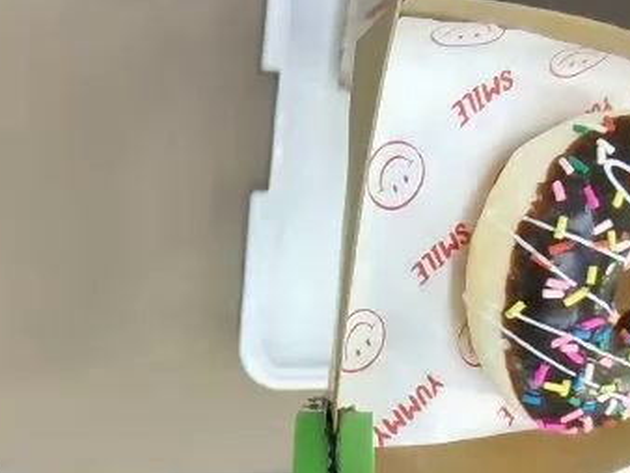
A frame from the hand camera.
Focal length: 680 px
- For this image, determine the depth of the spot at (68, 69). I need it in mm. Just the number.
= 504
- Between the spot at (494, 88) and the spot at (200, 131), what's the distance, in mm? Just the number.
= 394
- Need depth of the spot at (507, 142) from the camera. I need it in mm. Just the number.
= 186
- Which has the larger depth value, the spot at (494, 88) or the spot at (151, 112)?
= spot at (151, 112)
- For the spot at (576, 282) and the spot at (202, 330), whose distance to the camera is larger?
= spot at (202, 330)
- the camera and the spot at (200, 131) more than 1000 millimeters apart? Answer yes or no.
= no
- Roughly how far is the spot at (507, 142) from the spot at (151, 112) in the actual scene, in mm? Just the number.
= 400
